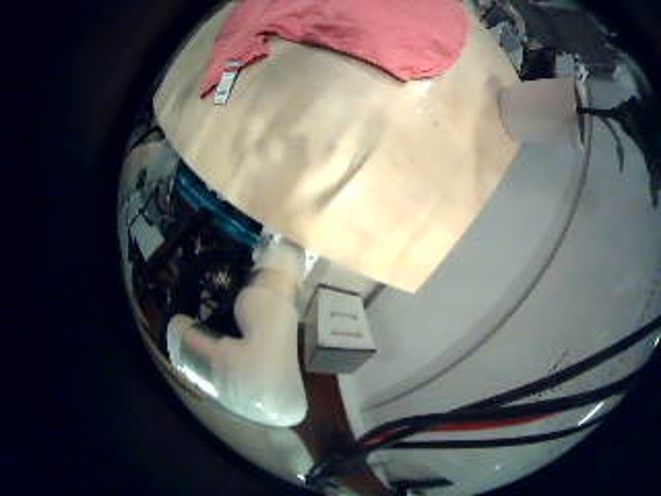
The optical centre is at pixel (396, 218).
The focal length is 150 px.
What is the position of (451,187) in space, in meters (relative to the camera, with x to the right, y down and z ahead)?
(0.126, -0.072, 0.343)

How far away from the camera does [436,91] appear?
252mm

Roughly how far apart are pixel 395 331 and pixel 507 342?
678mm

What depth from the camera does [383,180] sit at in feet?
0.93

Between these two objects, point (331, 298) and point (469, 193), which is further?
point (331, 298)

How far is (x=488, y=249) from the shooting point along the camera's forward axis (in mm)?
742

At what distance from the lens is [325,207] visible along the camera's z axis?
263mm

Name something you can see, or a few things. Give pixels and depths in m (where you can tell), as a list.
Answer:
- small white box [341,327]: 0.852 m
- clothing [341,38]

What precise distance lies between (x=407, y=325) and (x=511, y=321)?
0.60 meters

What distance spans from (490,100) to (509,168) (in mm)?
740

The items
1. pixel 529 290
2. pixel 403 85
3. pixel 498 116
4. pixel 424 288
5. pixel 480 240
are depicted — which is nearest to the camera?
pixel 403 85

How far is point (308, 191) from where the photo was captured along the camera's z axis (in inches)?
9.56

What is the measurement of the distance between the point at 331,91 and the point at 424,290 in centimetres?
100.3

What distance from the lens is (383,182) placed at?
28.5 cm

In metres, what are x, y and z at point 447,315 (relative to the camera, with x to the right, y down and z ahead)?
(0.268, 0.516, 0.720)

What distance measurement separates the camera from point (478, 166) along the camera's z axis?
1.148ft

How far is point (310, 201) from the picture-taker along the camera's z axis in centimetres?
25.0

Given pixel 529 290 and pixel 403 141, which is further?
pixel 529 290
